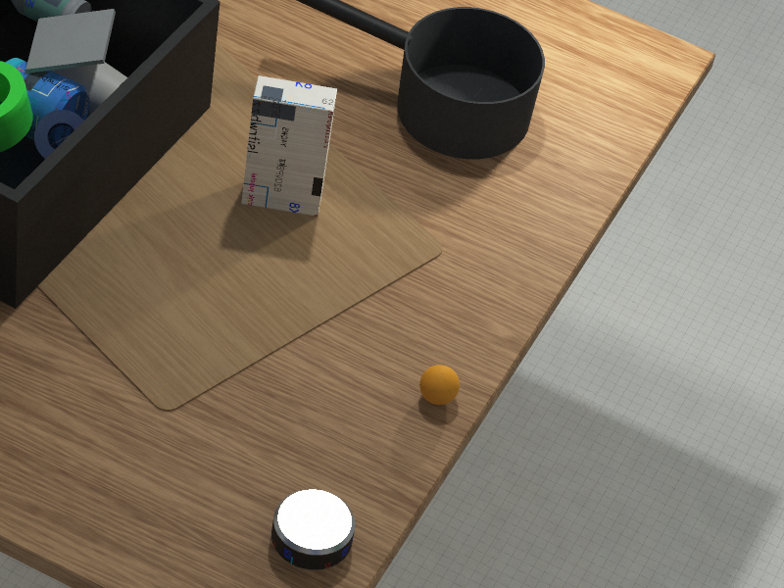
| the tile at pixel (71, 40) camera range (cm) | 293 |
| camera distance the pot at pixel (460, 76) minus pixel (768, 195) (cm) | -107 |
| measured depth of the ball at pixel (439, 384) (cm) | 277 |
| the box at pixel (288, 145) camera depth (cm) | 289 |
